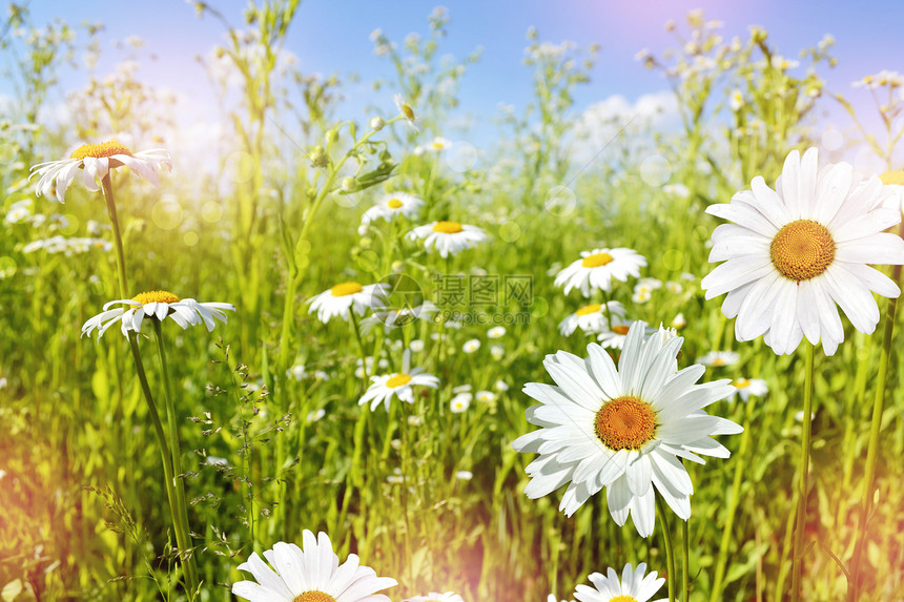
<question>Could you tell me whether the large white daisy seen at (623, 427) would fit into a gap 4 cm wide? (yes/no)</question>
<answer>No.</answer>
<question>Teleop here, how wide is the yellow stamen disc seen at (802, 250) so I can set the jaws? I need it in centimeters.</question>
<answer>1.8 cm.</answer>
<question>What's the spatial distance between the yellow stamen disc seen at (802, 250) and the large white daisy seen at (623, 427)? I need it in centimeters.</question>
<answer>6.9 cm.</answer>
